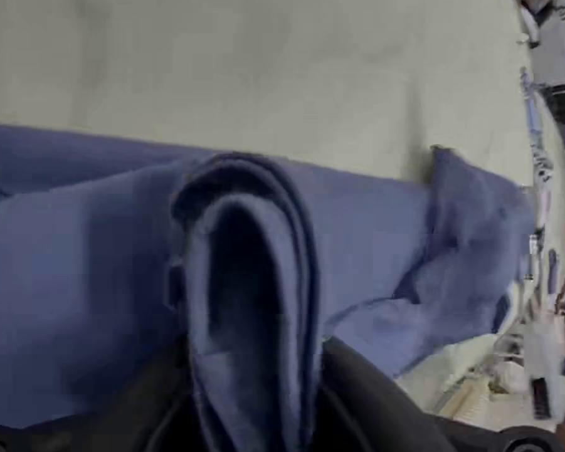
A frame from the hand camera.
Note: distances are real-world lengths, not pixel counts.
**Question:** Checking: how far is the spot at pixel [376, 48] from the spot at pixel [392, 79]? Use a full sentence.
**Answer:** The distance from the spot at pixel [376, 48] to the spot at pixel [392, 79] is 2.5 cm.

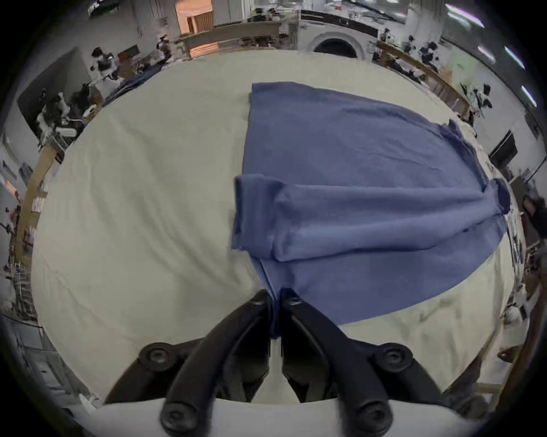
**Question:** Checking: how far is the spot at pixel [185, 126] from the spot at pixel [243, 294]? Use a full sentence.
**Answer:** The distance from the spot at pixel [185, 126] to the spot at pixel [243, 294] is 22.9 cm.

